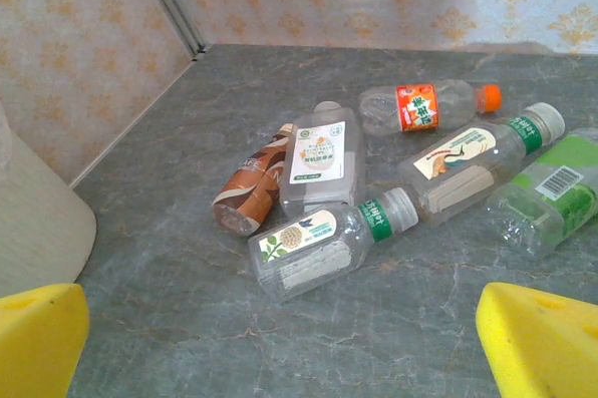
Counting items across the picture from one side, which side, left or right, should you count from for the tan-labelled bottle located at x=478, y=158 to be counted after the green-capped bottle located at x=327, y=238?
left
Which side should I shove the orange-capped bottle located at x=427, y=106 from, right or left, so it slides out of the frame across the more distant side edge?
right
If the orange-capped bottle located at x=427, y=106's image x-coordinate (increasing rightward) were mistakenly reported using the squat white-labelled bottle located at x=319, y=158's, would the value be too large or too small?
too small
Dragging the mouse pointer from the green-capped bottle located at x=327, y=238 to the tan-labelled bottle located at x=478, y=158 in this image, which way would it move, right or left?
right
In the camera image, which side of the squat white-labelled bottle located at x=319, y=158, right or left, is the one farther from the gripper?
right
